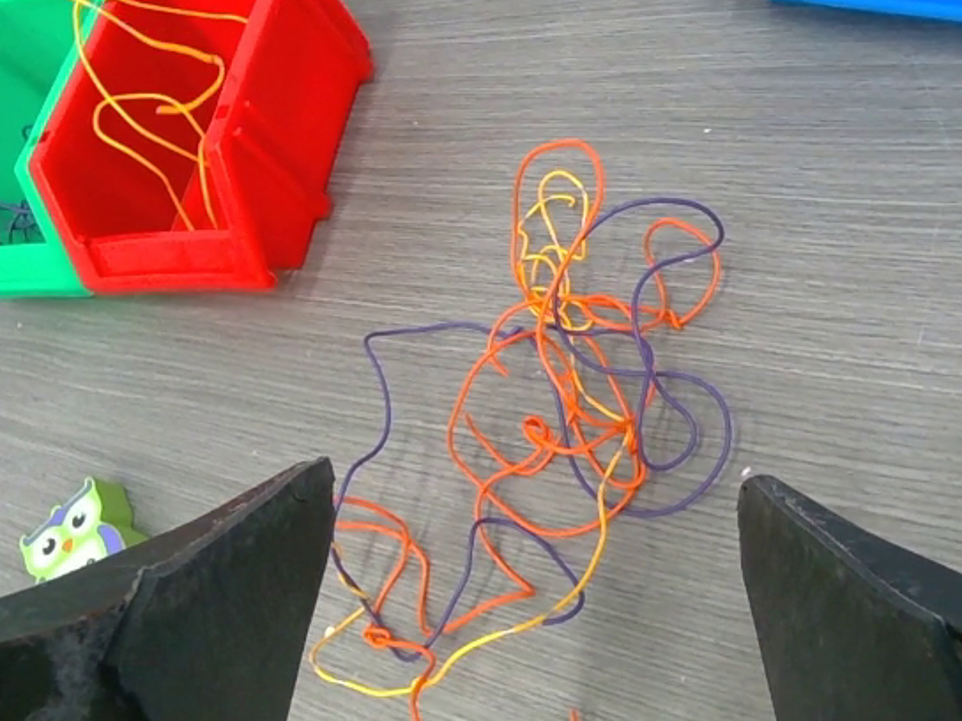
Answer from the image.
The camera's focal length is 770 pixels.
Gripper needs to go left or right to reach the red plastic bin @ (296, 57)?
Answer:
Left.
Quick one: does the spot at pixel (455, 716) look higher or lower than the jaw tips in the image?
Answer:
Lower.
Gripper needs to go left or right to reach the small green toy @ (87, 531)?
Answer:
Left.
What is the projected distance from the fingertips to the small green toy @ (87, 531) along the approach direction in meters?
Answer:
Approx. 0.091 metres.
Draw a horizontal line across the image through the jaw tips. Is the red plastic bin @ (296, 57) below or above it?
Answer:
Above.
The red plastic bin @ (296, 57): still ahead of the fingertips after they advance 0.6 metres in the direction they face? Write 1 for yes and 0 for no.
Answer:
0
